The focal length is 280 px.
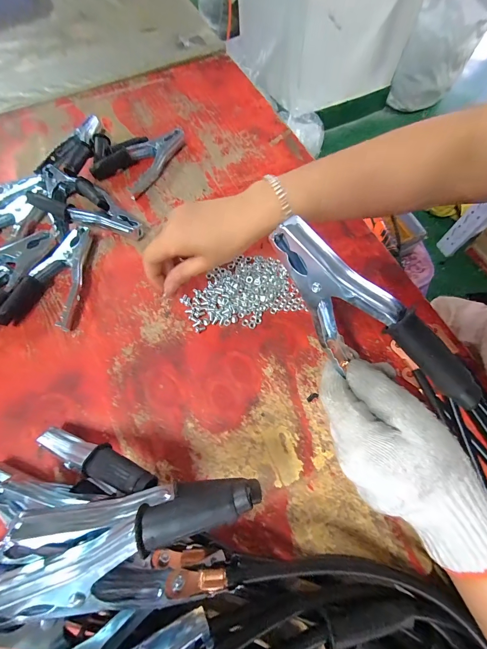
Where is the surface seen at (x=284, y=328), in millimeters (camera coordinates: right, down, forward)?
(47, 5, 319)

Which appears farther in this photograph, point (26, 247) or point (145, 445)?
point (26, 247)

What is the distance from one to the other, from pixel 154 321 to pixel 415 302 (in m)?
0.302

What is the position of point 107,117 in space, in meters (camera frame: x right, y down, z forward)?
(-0.231, -0.353, 0.482)

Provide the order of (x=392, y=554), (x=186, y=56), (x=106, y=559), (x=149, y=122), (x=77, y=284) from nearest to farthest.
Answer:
1. (x=106, y=559)
2. (x=392, y=554)
3. (x=77, y=284)
4. (x=149, y=122)
5. (x=186, y=56)

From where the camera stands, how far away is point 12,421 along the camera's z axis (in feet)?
0.951

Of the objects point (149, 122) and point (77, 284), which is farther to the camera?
point (149, 122)

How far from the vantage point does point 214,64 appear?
21.48 inches

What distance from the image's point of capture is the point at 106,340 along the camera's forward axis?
320 mm

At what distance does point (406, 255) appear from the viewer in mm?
725

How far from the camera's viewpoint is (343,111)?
167.4 centimetres

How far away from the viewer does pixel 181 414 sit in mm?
287

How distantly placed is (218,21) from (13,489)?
2826 millimetres

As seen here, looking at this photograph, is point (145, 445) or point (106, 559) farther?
point (145, 445)

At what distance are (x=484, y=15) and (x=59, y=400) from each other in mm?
2232

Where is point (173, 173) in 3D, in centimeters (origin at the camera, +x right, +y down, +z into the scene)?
(-10.4, -22.7, 42.5)

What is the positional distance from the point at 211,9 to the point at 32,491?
2.793 metres

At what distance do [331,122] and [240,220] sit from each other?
1.910 m

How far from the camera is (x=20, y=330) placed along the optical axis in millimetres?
326

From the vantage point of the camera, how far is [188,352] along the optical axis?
31.3cm

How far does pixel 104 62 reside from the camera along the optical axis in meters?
0.556

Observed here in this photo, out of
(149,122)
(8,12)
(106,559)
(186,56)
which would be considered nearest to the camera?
(106,559)

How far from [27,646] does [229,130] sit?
59.2cm
